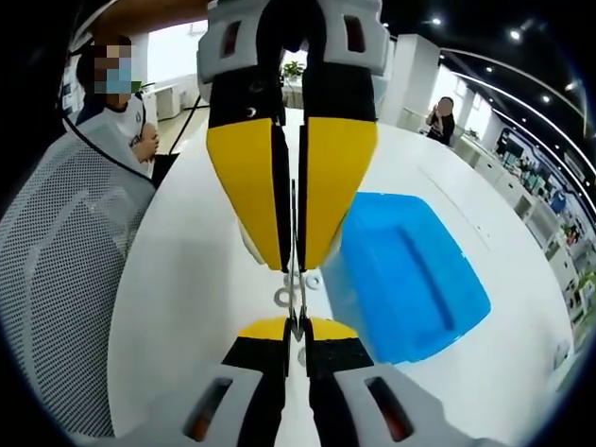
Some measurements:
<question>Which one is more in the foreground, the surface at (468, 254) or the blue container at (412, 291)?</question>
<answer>It's the blue container at (412, 291).</answer>
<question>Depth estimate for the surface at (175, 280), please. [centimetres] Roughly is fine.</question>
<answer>Estimated at 16 centimetres.</answer>
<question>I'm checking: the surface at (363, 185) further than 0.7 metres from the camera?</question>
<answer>no</answer>
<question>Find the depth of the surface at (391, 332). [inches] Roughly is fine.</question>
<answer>Its depth is about 4 inches.</answer>
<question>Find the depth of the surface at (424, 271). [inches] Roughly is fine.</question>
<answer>I'd say 8 inches.</answer>
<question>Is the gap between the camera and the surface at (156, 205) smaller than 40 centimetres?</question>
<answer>yes</answer>
